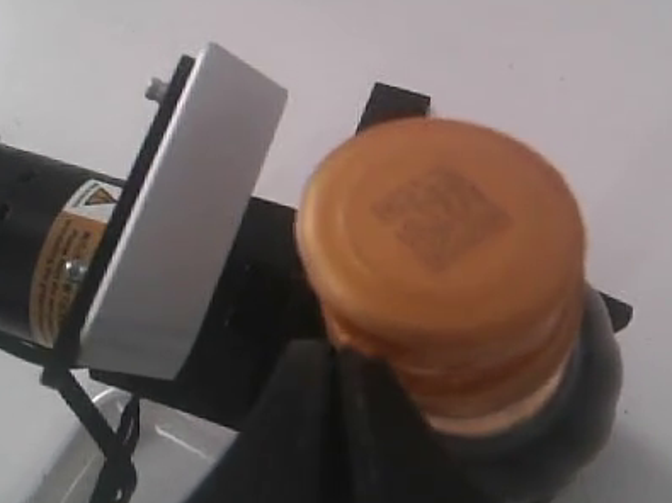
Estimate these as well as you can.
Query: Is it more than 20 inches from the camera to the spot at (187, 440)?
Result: No
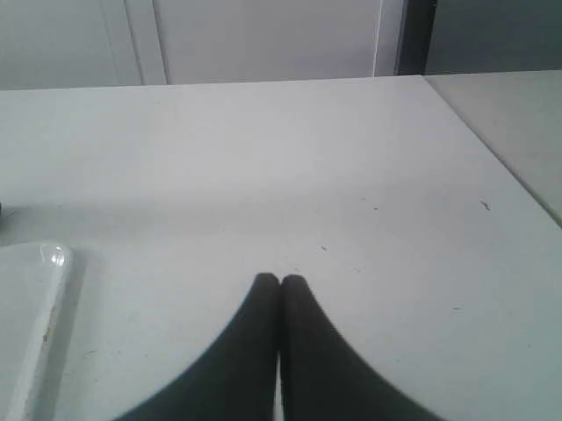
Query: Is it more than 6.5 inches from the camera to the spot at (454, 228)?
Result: Yes
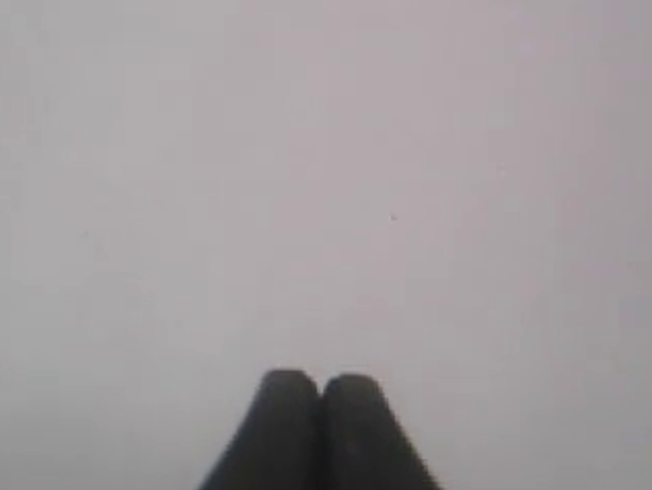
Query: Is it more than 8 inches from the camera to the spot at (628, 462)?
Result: Yes
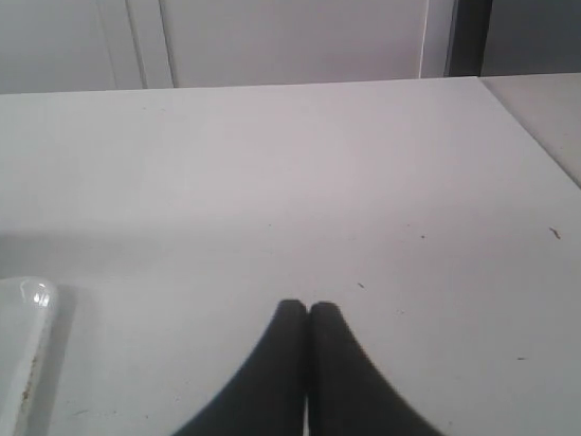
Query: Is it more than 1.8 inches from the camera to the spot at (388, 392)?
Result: Yes
